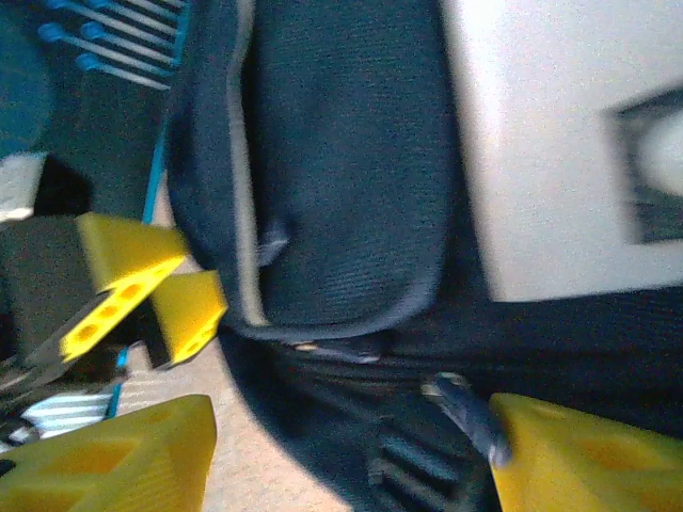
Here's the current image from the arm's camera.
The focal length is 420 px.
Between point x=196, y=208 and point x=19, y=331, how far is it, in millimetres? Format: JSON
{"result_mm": 98}

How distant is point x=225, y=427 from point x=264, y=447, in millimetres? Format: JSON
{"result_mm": 57}

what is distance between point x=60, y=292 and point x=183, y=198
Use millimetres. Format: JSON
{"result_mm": 100}

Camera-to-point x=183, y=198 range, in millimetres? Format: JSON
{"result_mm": 245}

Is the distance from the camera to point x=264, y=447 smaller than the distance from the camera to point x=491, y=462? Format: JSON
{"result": false}

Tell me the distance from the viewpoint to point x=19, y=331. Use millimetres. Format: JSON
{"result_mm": 158}

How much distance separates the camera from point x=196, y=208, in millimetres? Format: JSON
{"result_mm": 226}

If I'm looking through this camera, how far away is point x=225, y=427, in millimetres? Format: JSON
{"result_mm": 300}

